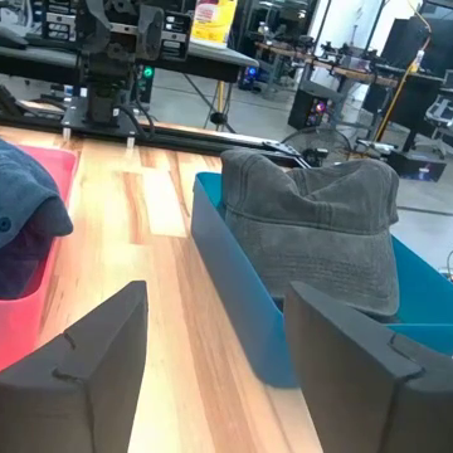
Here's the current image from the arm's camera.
To be aimed dead at the blue bin seen at (438, 312), I should move in my camera view down.
Measured from the camera, the grey hat seen at (308, 218) is 348 mm away.
The along-axis distance from the fingertips to the blue bin seen at (438, 312) works out to 196 mm.
Measured left/right from the fingertips, the blue bin seen at (438, 312) sits 203 mm to the right.
The TCP must translate sideways to align with the grey hat seen at (308, 218), by 97 mm to the right.
